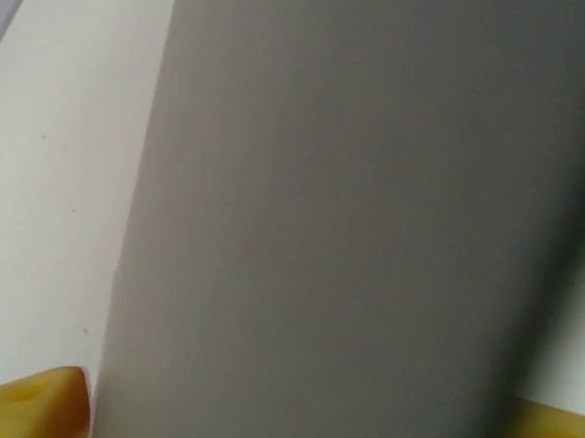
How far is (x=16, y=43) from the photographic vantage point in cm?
45.9

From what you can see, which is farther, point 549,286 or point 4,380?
point 4,380

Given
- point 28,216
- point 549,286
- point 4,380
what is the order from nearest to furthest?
point 549,286
point 4,380
point 28,216

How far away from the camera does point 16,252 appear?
14.51 inches

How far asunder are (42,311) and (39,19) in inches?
11.12

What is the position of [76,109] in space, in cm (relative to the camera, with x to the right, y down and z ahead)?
(-17.2, -8.7, 40.1)

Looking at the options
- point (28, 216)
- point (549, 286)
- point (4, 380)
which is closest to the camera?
point (549, 286)

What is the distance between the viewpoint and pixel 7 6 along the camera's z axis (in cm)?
49.1

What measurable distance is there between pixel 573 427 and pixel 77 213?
34.6 cm

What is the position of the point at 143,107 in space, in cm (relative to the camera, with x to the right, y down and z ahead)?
(-11.0, -8.3, 37.8)

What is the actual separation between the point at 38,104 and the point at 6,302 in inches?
6.60

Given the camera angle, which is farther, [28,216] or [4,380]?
[28,216]

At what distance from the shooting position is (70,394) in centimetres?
8.3

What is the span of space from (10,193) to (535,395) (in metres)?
0.371

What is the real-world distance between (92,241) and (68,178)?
2.43 inches

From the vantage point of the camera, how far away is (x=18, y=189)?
39.1 centimetres

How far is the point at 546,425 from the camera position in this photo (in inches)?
3.04

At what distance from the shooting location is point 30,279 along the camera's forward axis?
355 mm

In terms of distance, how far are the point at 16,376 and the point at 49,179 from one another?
0.469ft

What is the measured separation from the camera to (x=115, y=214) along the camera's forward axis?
35.1cm

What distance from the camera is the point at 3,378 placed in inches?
13.13

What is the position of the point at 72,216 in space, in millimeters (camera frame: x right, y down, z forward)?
(-157, -2, 363)
